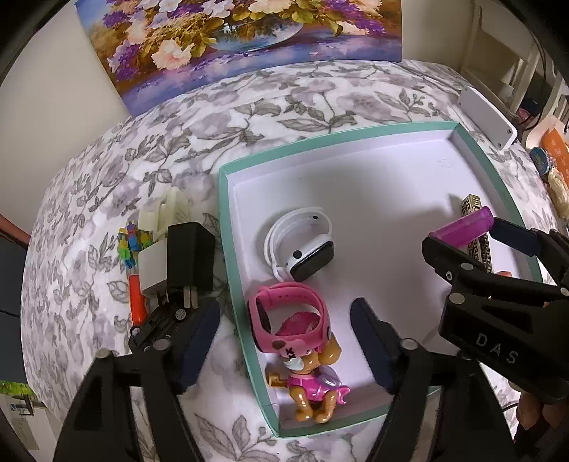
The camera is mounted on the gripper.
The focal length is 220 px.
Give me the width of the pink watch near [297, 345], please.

0.047 m

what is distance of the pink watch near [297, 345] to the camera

0.112 m

